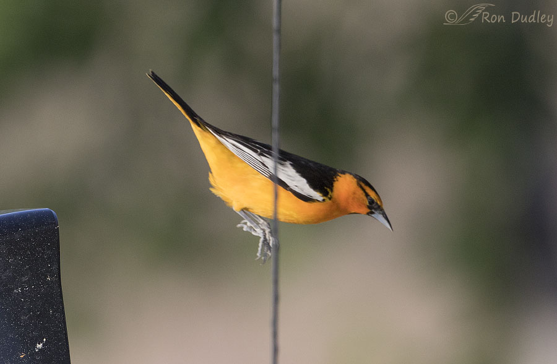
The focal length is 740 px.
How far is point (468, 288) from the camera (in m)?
0.495
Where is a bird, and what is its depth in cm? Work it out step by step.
Position in the image: (257, 183)
Endpoints: (146, 73), (391, 229)
Apparent size = sqrt((391 - 146)^2 + (229 - 73)^2) = 290 px
Actual size: about 18.0 cm
Depth = focal length * actual size / apparent size = 740 * 18.0 / 290 = 45.9 cm
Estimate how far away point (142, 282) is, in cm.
48.7
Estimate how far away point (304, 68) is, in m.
0.471
